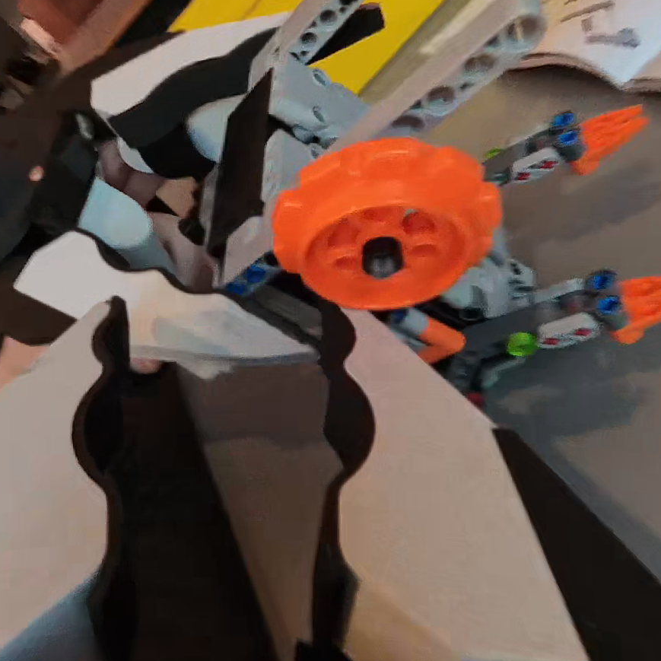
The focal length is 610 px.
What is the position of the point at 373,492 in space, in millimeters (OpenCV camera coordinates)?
(5, 22, 83)

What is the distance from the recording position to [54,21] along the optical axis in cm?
244.5

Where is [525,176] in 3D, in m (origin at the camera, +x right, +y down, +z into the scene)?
(0.054, -0.045, 0.194)

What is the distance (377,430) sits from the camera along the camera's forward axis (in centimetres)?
9.5

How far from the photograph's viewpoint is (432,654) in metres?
0.07

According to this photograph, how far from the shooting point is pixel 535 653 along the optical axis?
0.07 metres

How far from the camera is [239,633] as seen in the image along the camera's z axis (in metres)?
0.22

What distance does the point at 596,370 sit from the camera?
216mm

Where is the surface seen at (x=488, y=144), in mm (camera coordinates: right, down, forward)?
(74, -93, 327)

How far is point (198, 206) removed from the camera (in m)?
0.19

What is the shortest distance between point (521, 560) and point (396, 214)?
2.22 inches

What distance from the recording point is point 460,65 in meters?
0.11

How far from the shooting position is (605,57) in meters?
0.29
